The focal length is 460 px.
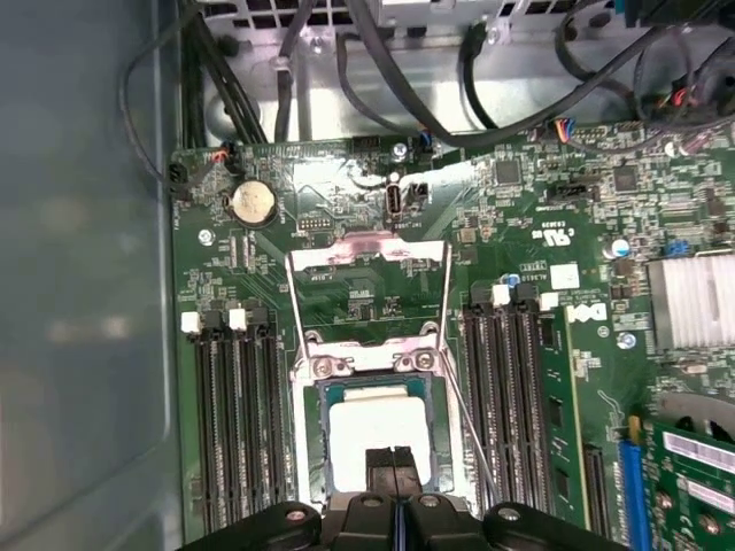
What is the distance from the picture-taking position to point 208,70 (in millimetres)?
232

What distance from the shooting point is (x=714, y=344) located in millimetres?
207

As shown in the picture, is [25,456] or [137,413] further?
[137,413]

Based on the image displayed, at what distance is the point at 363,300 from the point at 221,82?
13.2cm

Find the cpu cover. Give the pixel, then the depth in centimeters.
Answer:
[368, 243], 21.5 centimeters

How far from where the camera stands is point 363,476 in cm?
19.6

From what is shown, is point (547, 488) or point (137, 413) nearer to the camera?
point (137, 413)

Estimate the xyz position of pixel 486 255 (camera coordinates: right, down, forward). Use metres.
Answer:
(0.058, -0.012, 0.217)

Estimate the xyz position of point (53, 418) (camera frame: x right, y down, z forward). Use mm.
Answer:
(-88, 39, 127)

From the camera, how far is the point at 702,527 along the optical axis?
167 mm

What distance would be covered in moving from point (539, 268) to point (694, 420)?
8.6 centimetres

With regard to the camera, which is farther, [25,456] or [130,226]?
[130,226]

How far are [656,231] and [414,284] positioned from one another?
0.122 m

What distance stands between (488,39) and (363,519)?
23.8 cm

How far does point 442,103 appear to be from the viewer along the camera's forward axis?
23.7 cm

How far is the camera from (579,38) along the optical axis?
0.243m

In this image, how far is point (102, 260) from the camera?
6.26 inches

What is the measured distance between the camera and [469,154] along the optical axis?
22.2 centimetres
